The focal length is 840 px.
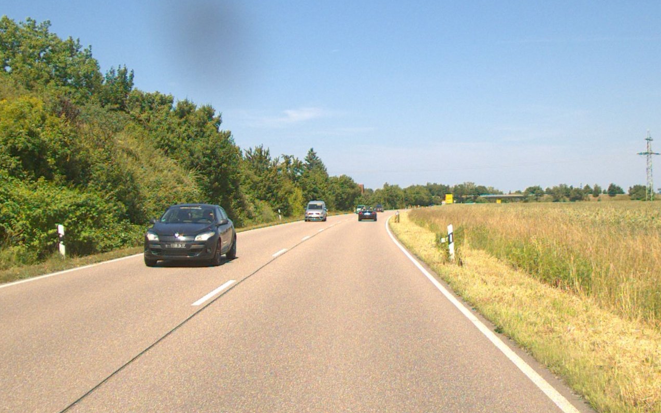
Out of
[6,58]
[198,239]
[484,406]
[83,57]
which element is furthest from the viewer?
[83,57]

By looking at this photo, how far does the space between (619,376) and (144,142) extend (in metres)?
47.0

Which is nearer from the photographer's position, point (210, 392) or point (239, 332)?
point (210, 392)

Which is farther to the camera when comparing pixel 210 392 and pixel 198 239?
pixel 198 239

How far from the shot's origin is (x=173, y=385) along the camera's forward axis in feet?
23.2

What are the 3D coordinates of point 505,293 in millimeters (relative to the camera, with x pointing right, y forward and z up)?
(2833, 13436, -1337)

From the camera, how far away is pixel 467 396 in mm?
6652

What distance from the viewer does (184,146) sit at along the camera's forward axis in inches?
2040

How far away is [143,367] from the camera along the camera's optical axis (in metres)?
7.86

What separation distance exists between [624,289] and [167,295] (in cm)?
724

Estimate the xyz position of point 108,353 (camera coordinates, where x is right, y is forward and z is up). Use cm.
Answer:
(-226, 861, -143)

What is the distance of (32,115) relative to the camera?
2946cm

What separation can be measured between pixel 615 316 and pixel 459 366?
170 inches

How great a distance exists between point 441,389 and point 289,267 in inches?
528

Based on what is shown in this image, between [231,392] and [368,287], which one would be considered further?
[368,287]

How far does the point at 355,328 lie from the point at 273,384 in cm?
325

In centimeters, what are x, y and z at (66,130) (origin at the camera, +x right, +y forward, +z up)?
(-946, 3039, 260)

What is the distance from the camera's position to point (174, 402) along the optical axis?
6.48 m

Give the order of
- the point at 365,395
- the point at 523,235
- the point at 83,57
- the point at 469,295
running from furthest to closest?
the point at 83,57, the point at 523,235, the point at 469,295, the point at 365,395

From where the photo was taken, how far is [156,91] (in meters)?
54.6

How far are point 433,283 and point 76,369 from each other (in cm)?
948

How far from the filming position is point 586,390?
6730mm

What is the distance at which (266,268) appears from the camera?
19.2 m
